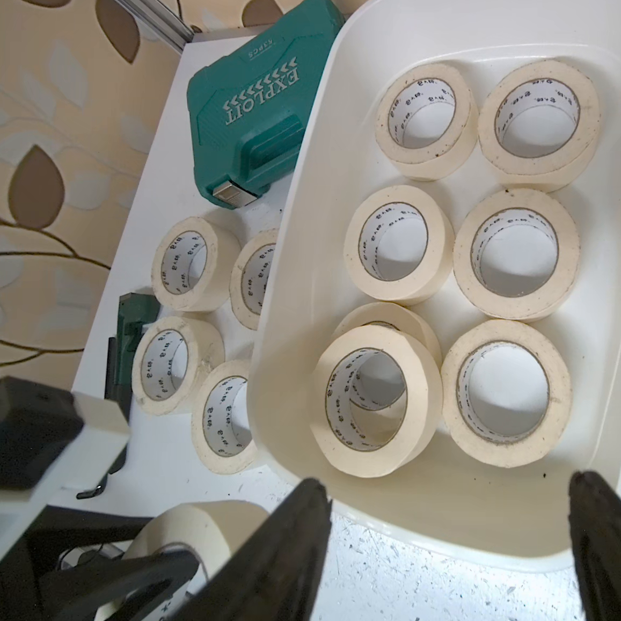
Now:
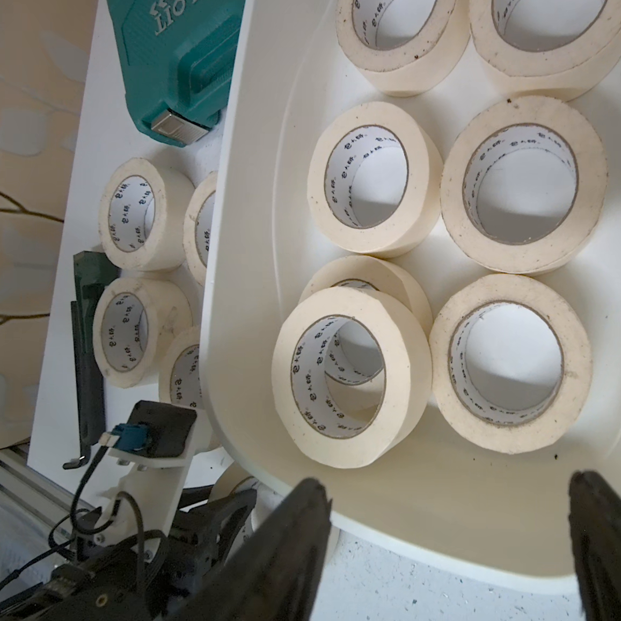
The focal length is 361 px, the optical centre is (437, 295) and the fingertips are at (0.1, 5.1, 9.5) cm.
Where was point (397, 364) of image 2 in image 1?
[417, 387]
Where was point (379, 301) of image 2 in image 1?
[403, 337]
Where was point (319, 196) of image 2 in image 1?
[353, 254]
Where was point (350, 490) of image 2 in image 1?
[370, 497]
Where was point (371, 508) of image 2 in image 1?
[390, 510]
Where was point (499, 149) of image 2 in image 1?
[498, 225]
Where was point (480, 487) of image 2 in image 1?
[481, 497]
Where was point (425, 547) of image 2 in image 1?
[437, 538]
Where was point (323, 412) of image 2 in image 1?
[349, 432]
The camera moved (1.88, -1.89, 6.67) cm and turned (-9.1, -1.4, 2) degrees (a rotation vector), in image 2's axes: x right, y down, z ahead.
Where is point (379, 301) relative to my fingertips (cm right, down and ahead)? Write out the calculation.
Same point in image 1: (403, 337)
Lens distortion: small
Without the rotation = (403, 337) rotated by (9.1, 1.4, -2) degrees = (413, 280)
Disparity in x = 413 - 379 = 34 px
Pixels from centre = 413 - 437 = -24 px
Depth = (focal length * move right - pixels from centre * move ahead) / disparity = (361 * 1.88 - (-24) * 6.67) / 34 = (678.68 - (-160.08)) / 34 = 838.76 / 34 = 24.7 cm
Right of the camera = (x - centre x) * depth / focal length = (379 - 437) * 24.7 / 361 = -4.0 cm
Down from the camera = (y - centre y) * depth / focal length = (301 - 295) * 24.7 / 361 = 0.4 cm
Offset = (right, down, depth) - fingertips = (-4.0, 0.4, 24.7) - (0.1, 5.1, 9.5) = (-4.1, -4.7, 15.2) cm
Would closing now pinch that exact spot? no
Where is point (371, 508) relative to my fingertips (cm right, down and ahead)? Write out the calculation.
Same point in image 1: (390, 510)
Lens distortion: small
Without the rotation = (390, 510) rotated by (9.1, 1.4, -2) degrees = (408, 439)
Disparity in y = 439 - 508 = -69 px
Pixels from centre = 439 - 295 = 144 px
Depth = (focal length * move down - pixels from centre * move ahead) / disparity = (361 * (-1.89) - 144 * 6.67) / (-69) = (-682.29 - 960.48) / (-69) = -1642.77 / (-69) = 23.8 cm
Right of the camera: about -4.4 cm
Down from the camera: about 13.1 cm
Offset = (right, down, depth) - fingertips = (-4.4, 13.1, 23.8) - (0.1, 5.1, 9.5) = (-4.5, 8.0, 14.3) cm
Would closing now pinch that exact spot? no
